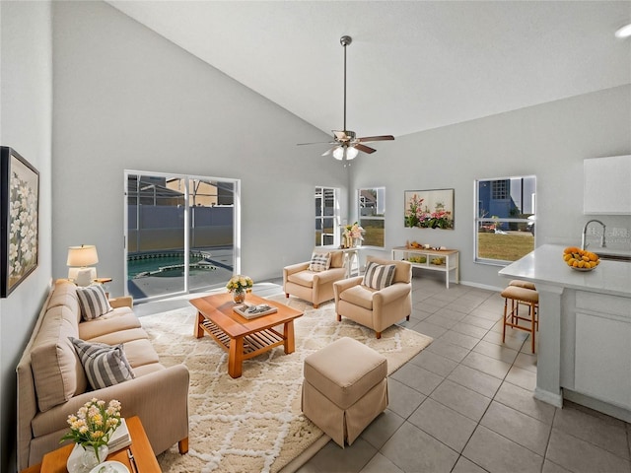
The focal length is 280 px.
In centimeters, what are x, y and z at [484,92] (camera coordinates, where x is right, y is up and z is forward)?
(271, 231, 447)

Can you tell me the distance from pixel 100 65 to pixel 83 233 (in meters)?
2.48

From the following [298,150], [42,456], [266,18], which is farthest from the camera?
[298,150]

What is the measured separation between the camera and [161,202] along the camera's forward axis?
5.14 meters

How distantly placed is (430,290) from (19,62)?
5984 mm

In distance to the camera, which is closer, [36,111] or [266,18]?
[36,111]

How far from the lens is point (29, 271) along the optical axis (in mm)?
2027

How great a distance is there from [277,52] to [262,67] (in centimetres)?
57

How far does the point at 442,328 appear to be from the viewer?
3.71 metres

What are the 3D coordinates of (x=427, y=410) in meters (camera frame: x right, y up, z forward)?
(0.89, -1.38, 2.21)

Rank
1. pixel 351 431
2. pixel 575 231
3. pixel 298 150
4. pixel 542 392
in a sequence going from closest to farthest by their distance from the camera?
1. pixel 351 431
2. pixel 542 392
3. pixel 575 231
4. pixel 298 150

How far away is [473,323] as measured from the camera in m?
3.85

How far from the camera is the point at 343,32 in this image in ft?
12.1

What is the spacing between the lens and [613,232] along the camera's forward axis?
4.12 meters

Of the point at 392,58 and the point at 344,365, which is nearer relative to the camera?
the point at 344,365

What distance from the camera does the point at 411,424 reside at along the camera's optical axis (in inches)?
81.5

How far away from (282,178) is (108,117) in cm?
321

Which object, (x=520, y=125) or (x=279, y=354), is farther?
(x=520, y=125)

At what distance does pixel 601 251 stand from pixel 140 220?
746 centimetres

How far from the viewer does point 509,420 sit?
2.10 metres

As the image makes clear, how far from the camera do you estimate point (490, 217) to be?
553cm

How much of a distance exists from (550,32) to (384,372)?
13.4 feet

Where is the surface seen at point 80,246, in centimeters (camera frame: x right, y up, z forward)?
(-322, -14, 382)
